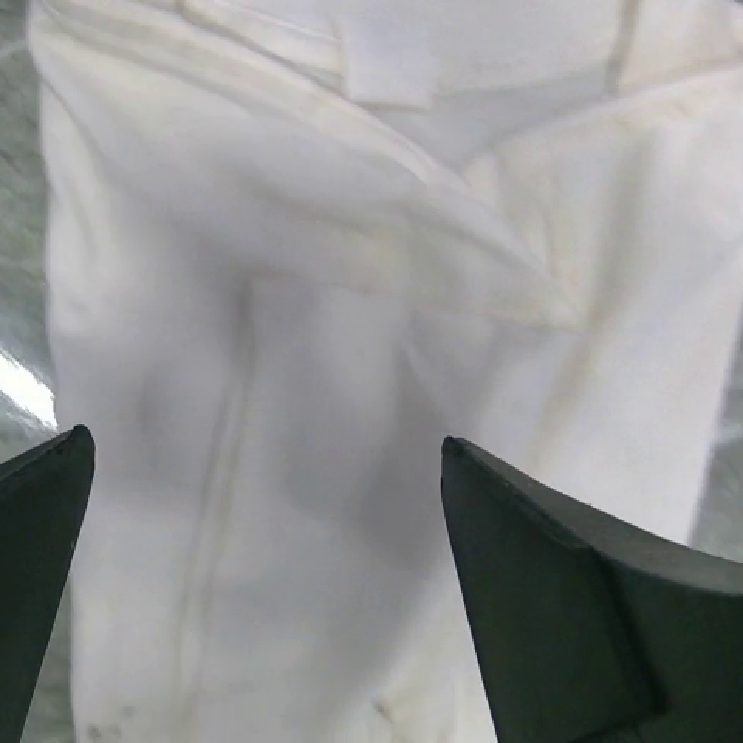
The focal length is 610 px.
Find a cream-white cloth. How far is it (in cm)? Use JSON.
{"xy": [319, 270], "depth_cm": 19.9}
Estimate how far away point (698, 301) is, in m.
0.221
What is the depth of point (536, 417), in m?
0.223
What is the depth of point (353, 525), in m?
0.223
